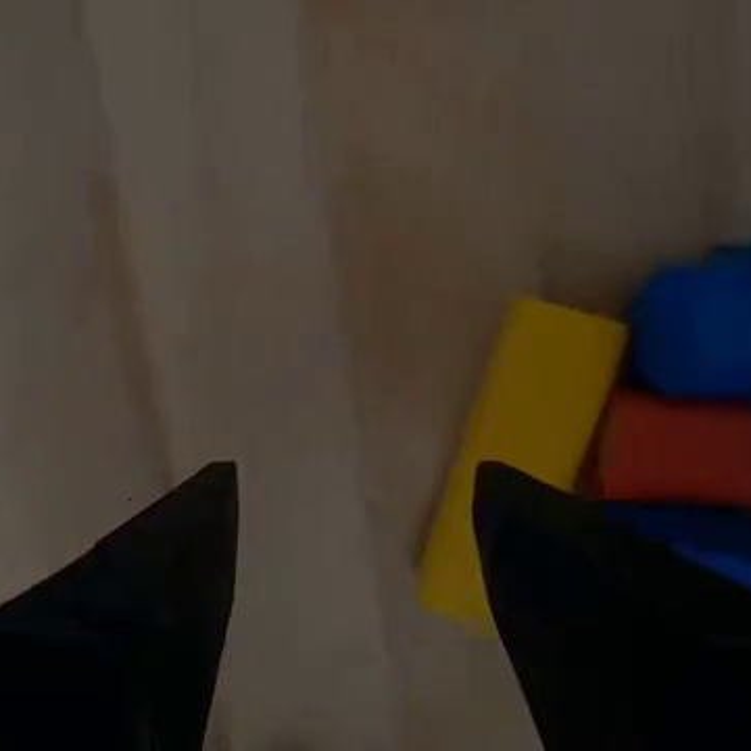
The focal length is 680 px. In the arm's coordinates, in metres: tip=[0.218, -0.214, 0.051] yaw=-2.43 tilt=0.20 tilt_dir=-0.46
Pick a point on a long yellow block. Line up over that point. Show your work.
Long yellow block: pixel (555, 357)
Spot straight below the gripper: (364, 421)
Gap right in the picture ≈ 0.042 m
Gap up in the picture ≈ 0.018 m
Picture right, in the arm's axes = (cos(yaw), sin(yaw)) = (cos(-2.43), sin(-2.43)) = (-0.757, -0.653)
Picture up, in the arm's axes = (-sin(yaw), cos(yaw)) = (0.653, -0.757)
Move = gap right · picture right + gap up · picture up = 0.042 · (-0.757, -0.653) + 0.018 · (0.653, -0.757) = (-0.020, -0.041) m
New position = tip + move = (0.218, -0.214) + (-0.020, -0.041) = (0.198, -0.255) m
Length of the move = √((-0.020)² + (-0.041)²) = 0.046 m
Lined up before the move (within 0.02 m)? 0.046 ≥ 0.02, so no
